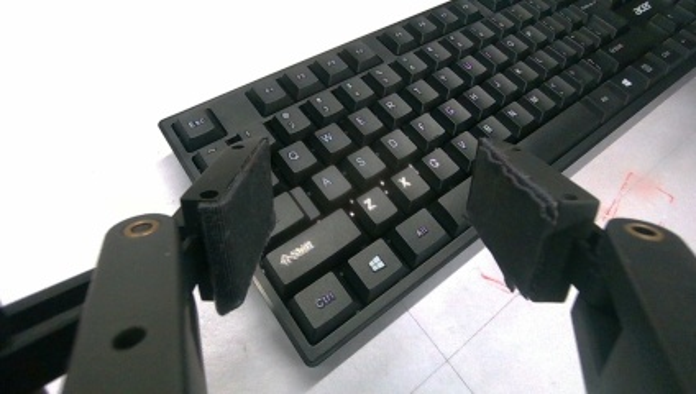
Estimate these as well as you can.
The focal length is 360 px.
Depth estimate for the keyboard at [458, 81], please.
188 millimeters
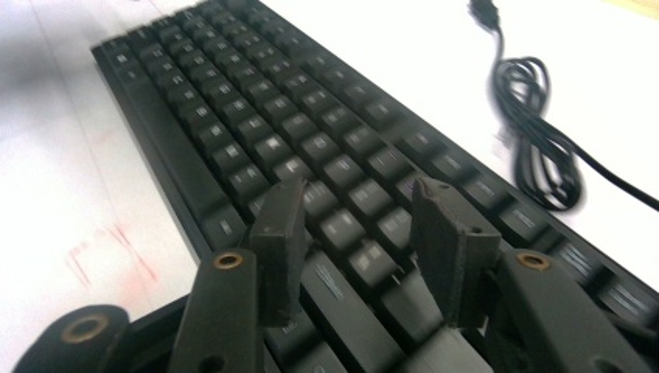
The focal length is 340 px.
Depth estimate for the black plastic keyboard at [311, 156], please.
162 millimeters
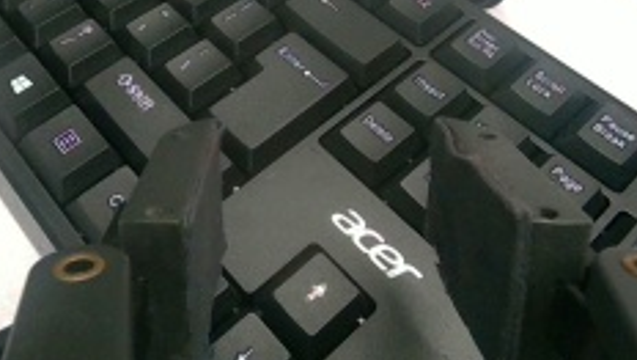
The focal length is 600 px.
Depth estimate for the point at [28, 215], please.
148 millimeters
